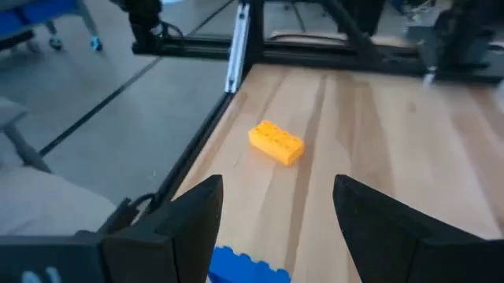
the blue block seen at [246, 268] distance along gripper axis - 5 centimeters.
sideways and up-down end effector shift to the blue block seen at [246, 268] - Left by 2 centimeters, down by 10 centimeters.
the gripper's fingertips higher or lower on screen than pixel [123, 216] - Higher.
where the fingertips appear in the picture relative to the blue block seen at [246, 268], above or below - Above.
